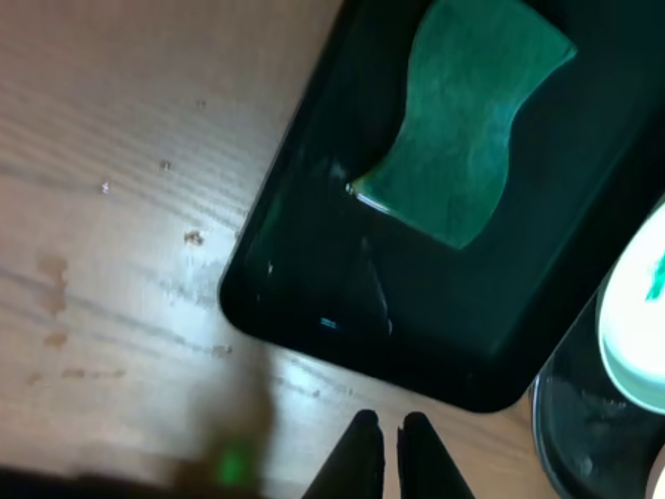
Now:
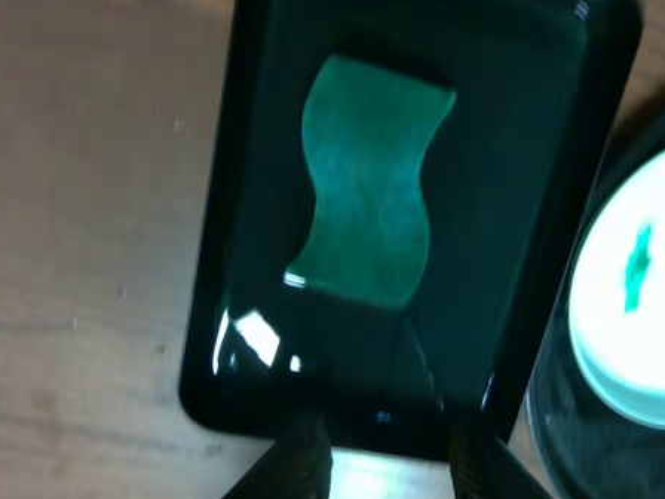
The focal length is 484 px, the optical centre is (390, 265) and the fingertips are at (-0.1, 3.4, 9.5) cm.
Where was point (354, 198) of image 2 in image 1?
[449, 127]
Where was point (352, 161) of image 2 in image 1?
[459, 88]
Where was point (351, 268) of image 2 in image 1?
[425, 198]
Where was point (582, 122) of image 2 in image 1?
out of view
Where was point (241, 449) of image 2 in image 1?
[249, 355]
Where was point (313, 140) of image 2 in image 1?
[423, 55]
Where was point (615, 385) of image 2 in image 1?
[616, 363]
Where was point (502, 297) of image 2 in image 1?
[546, 261]
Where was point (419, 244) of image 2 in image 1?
[494, 190]
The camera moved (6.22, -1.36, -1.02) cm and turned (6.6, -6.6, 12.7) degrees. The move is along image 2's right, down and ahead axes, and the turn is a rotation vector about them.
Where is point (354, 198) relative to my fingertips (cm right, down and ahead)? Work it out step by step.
Same point in image 1: (449, 127)
Lens distortion: small
With the camera's turn undone = (449, 127) rotated by (-6.6, 6.6, -12.7) degrees = (478, 168)
Shift in x = 478 - 354 = 124 px
Pixels from centre = 478 - 390 = 88 px
Depth = (focal length · move right - pixels from centre · move ahead) / shift = (484 · 6.22 - 88 · (-1.02)) / 124 = (3010.48 - (-89.76)) / 124 = 3100.24 / 124 = 25.0 cm
Right of the camera = (x - centre x) · depth / focal length = (354 - 390) · 25.0 / 484 = -1.9 cm
Down from the camera = (y - centre y) · depth / focal length = (198 - 265) · 25.0 / 484 = -3.5 cm
Offset = (right, down, depth) - fingertips = (-1.9, -3.5, 25.0) - (-0.1, 3.4, 9.5) = (-1.8, -6.9, 15.5) cm
Between the fingers? no
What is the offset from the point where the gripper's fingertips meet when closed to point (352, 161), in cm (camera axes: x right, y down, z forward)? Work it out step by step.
Same point in image 1: (459, 88)
Lens distortion: small
With the camera's turn undone = (459, 88) rotated by (-6.6, 6.6, -12.7) degrees = (479, 129)
Shift in x = 479 - 352 = 127 px
Pixels from centre = 479 - 390 = 89 px
Depth = (focal length · move right - pixels from centre · move ahead) / shift = (484 · 6.22 - 89 · (-1.02)) / 127 = (3010.48 - (-90.78)) / 127 = 3101.26 / 127 = 24.4 cm
Right of the camera = (x - centre x) · depth / focal length = (352 - 390) · 24.4 / 484 = -1.9 cm
Down from the camera = (y - centre y) · depth / focal length = (161 - 265) · 24.4 / 484 = -5.2 cm
Offset = (right, down, depth) - fingertips = (-1.9, -5.2, 24.4) - (-0.1, 3.4, 9.5) = (-1.8, -8.6, 14.9) cm
Between the fingers? no
